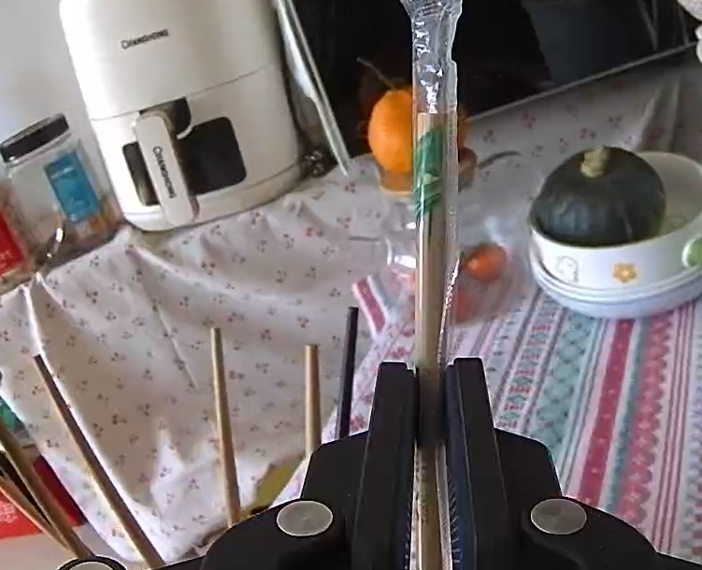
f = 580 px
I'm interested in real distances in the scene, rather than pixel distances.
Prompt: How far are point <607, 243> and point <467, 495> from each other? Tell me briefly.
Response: Around 43.6 cm, point to point.

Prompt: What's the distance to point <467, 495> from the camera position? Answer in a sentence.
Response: That's 8.8 cm.

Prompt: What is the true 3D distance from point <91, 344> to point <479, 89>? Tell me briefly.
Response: approx 53.4 cm

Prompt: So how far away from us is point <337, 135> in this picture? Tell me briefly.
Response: Maybe 66.7 cm.

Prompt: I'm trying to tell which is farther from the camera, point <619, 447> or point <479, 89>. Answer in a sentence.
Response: Point <479, 89> is farther.

